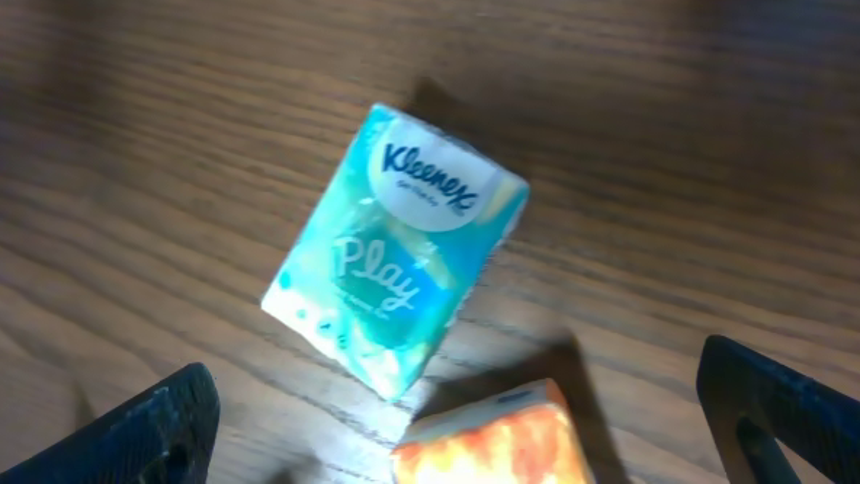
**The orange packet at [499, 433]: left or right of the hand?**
right

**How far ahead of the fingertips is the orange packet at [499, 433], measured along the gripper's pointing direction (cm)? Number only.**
2.1

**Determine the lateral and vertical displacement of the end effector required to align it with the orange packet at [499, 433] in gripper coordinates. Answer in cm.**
1.5 to the right, 3.5 down

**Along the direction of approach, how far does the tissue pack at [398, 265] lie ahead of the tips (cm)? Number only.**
4.3

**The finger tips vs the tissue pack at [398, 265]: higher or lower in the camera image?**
lower

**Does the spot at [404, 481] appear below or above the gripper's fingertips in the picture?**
below

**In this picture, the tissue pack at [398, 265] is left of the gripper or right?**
left

